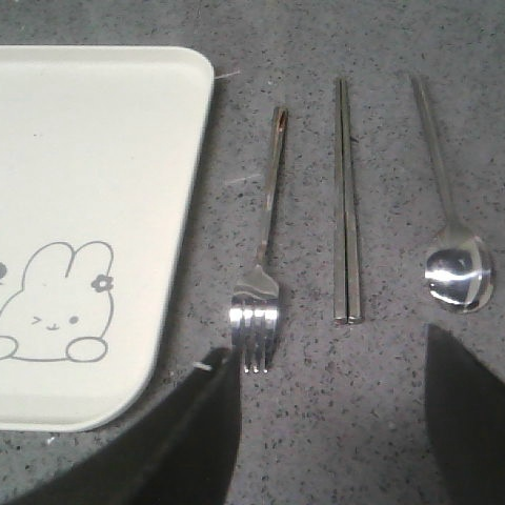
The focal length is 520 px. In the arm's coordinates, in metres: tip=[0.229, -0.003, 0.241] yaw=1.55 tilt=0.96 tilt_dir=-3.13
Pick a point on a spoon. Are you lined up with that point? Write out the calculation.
Spoon: at (458, 270)
Going straight down, the gripper lands at: (353, 487)
Error right in the image ≈ 0.062 m
Error up in the image ≈ 0.106 m
Image right, in the arm's axes = (cos(yaw), sin(yaw)) = (cos(1.55), sin(1.55)) = (0.021, 1.000)
Image up, in the arm's axes = (-sin(yaw), cos(yaw)) = (-1.000, 0.021)
Move = error right × image right + error up × image up = 0.062 × (0.021, 1.000) + 0.106 × (-1.000, 0.021) = (-0.105, 0.064) m
Goal = tip + move = (0.229, -0.003) + (-0.105, 0.064) = (0.124, 0.061) m
Length of the move = √((-0.105)² + 0.064²) = 0.123 m
Lined up (within 0.02 m)? 0.123 ≥ 0.02, so no
